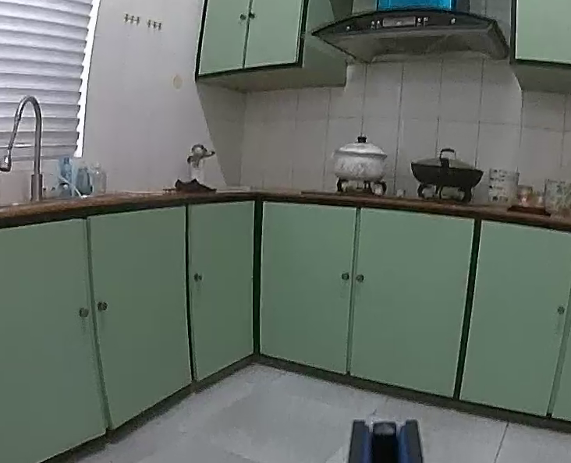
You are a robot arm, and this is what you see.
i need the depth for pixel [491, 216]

approximately 156.1 cm

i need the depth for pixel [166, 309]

approximately 168.3 cm

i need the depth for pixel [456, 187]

approximately 188.3 cm

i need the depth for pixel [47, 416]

approximately 123.9 cm

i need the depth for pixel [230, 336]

approximately 202.4 cm

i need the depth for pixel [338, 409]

approximately 173.7 cm

